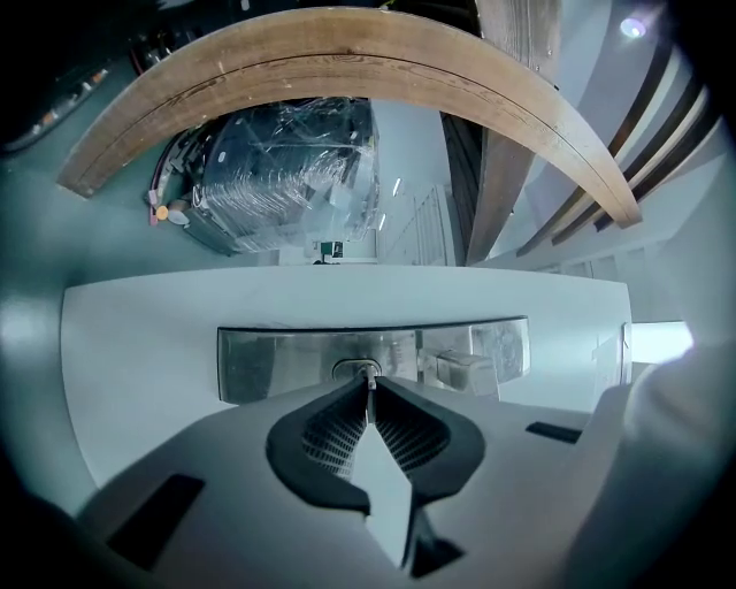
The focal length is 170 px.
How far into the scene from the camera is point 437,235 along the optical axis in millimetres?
2473

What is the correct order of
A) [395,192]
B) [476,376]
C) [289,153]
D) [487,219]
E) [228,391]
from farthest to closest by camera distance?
[395,192]
[487,219]
[289,153]
[228,391]
[476,376]

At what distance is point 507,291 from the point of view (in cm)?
17.9

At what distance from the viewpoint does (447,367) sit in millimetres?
123

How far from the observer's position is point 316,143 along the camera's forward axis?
1.689ft

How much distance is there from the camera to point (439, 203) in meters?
2.330

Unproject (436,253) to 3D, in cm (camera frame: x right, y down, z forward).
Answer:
(104.2, -64.3, 255.6)

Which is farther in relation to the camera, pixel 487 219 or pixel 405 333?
pixel 487 219

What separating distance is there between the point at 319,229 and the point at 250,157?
466 millimetres

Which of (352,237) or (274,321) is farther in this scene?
(352,237)

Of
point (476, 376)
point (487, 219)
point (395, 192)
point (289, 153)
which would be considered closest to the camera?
point (476, 376)

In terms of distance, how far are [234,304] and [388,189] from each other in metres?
3.227

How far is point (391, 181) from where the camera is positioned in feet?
8.304

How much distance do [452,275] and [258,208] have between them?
2.756 feet

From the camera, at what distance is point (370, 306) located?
0.505 ft

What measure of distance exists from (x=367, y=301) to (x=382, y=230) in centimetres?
398.9

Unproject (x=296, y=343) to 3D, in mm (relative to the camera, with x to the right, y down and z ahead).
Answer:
(-60, 40, 134)

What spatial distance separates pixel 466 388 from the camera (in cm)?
9.8

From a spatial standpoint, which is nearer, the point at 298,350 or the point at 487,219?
the point at 298,350

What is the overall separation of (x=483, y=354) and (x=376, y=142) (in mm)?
759

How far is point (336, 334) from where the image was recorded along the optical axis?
0.460ft

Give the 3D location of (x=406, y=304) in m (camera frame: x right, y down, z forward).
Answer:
(0.035, 0.009, 0.159)

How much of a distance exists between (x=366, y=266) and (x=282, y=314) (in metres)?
0.088
